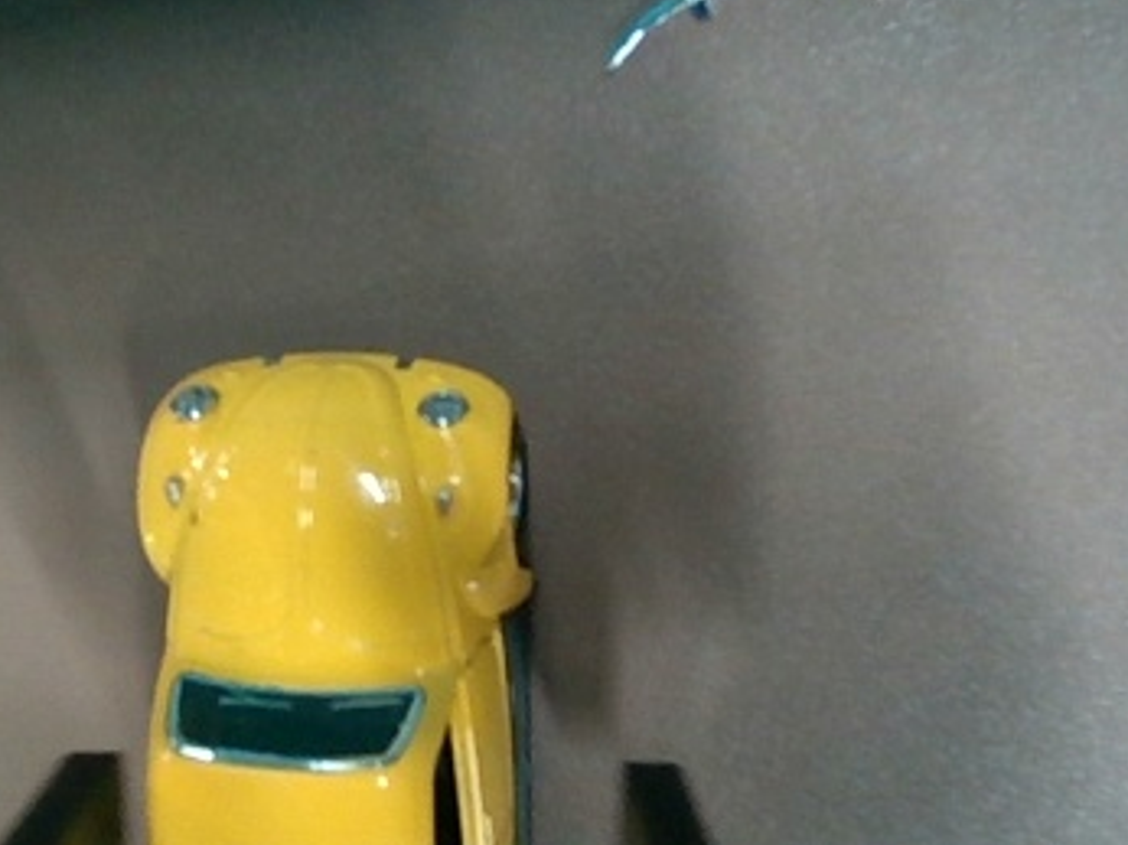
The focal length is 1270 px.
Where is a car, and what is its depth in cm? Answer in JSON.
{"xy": [327, 703], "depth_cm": 14.8}
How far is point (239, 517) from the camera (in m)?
0.152
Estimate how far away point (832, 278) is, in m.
0.153
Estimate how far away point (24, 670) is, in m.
0.187
